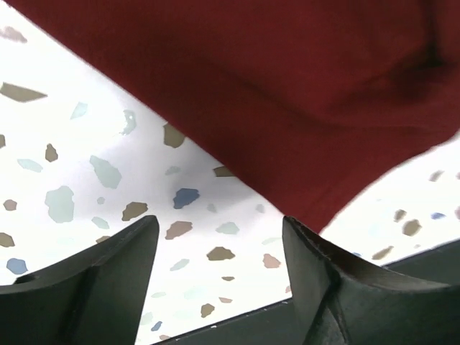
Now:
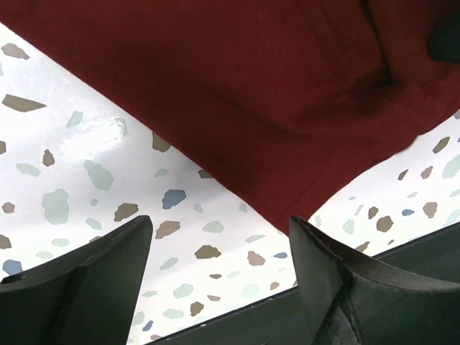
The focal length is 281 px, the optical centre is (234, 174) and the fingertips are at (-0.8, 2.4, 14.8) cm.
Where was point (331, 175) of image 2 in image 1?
[360, 173]
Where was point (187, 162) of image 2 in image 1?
[201, 158]
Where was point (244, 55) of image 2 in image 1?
[272, 32]
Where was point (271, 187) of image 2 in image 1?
[293, 187]
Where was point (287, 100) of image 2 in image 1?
[318, 86]
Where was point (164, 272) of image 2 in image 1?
[174, 273]
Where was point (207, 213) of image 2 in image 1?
[221, 213]
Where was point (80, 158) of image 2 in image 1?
[85, 153]
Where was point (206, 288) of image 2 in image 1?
[217, 290]
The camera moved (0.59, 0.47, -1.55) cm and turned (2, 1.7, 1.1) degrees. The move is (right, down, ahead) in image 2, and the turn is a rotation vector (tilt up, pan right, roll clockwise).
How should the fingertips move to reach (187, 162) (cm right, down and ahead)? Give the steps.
Same point in image 1: (201, 158)
Lens distortion: small
Without the rotation = (201, 158) rotated by (-2, -1.7, -1.1) degrees = (192, 168)
Parallax in y = 168 - 162 = 6 px, too small to triangulate
Depth by eye: about 17.1 cm
Right of the camera = (x - centre x) * depth / focal length = (187 - 234) * 17.1 / 281 = -2.9 cm
Down from the camera = (y - centre y) * depth / focal length = (162 - 174) * 17.1 / 281 = -0.7 cm
From the fingertips = (right, down, depth) - fingertips = (-2.9, -0.7, 17.1) - (-0.8, 2.4, 14.8) = (-2.1, -3.1, 2.3) cm
Would closing now pinch that exact spot? no
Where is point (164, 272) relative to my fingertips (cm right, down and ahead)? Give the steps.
Same point in image 1: (174, 273)
Lens distortion: small
Without the rotation = (174, 273) rotated by (-2, -1.7, -1.1) degrees = (166, 286)
Parallax in y = 286 - 272 = 14 px
Pixels from centre = 286 - 174 = 112 px
Depth = (focal length * move down - pixels from centre * move ahead) / parallax = (281 * 0.47 - 112 * (-1.55)) / 14 = (132.07 - (-173.6)) / 14 = 305.67 / 14 = 21.8 cm
Right of the camera = (x - centre x) * depth / focal length = (164 - 234) * 21.8 / 281 = -5.4 cm
Down from the camera = (y - centre y) * depth / focal length = (272 - 174) * 21.8 / 281 = 7.6 cm
From the fingertips = (right, down, depth) - fingertips = (-5.4, 7.6, 21.8) - (-0.8, 2.4, 14.8) = (-4.6, 5.2, 7.0) cm
Would closing now pinch that exact spot? no
